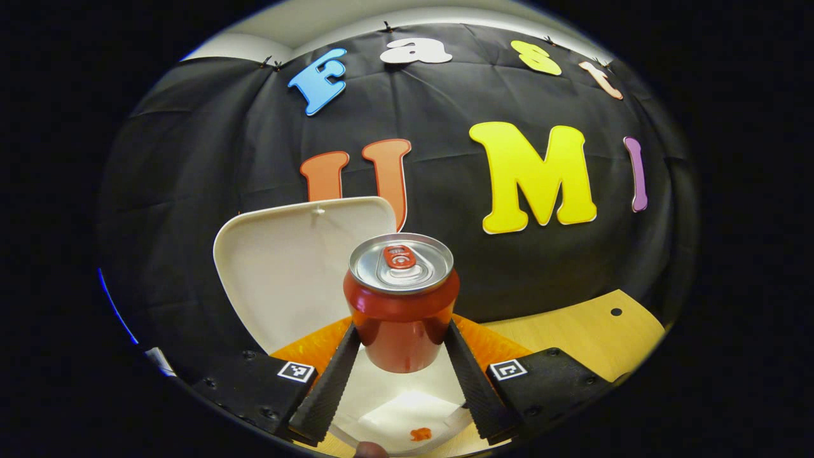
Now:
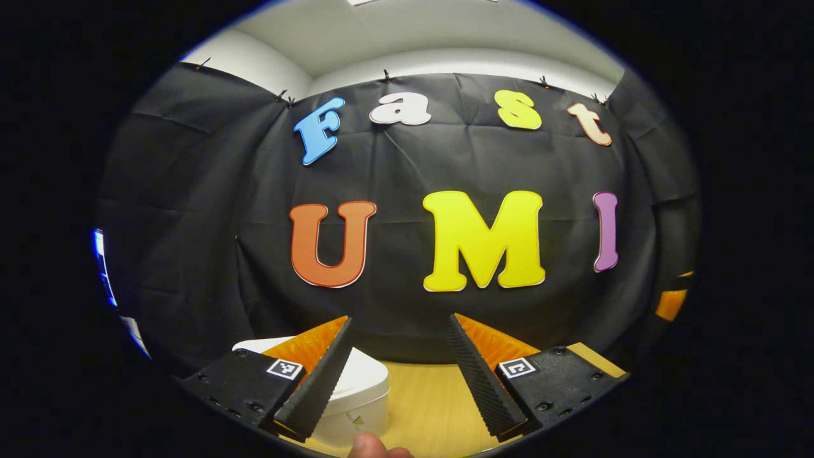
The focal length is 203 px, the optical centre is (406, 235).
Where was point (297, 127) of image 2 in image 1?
[292, 83]
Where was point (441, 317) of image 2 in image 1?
[503, 264]
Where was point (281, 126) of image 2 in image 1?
[271, 87]
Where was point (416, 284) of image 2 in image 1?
[471, 226]
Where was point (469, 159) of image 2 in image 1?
[506, 94]
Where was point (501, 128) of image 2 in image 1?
[526, 71]
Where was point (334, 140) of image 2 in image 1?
[342, 84]
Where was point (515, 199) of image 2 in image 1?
[560, 133]
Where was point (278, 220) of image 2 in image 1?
[286, 180]
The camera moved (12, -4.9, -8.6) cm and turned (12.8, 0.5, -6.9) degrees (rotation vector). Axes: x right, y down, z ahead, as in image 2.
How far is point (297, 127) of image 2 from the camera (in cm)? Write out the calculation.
In image 1: (292, 83)
Lens distortion: too large to triangulate
Depth by eye: about 69.2 cm
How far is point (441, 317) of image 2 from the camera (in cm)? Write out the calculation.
In image 1: (503, 264)
Lens distortion: too large to triangulate
Depth by eye: about 50.0 cm
